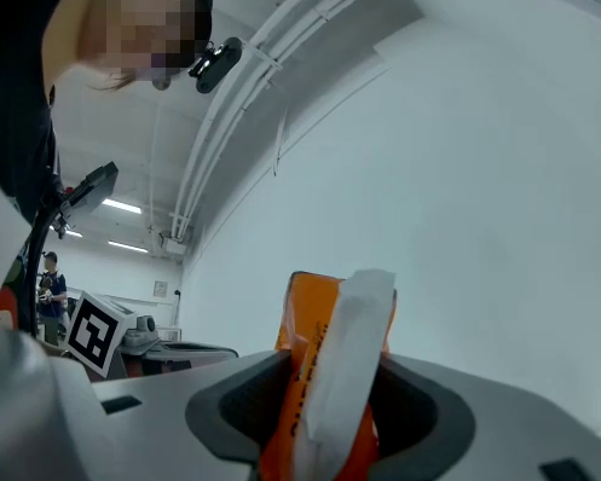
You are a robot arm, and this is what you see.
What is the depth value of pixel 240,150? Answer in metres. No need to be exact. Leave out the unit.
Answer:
2.85
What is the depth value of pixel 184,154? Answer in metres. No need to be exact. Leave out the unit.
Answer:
3.24
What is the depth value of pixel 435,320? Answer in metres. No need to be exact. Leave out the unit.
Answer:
0.37
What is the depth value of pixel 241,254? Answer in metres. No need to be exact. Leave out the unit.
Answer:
1.57
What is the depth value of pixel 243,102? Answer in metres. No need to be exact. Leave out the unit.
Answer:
1.52
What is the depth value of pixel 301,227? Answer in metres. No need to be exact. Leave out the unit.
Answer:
0.96
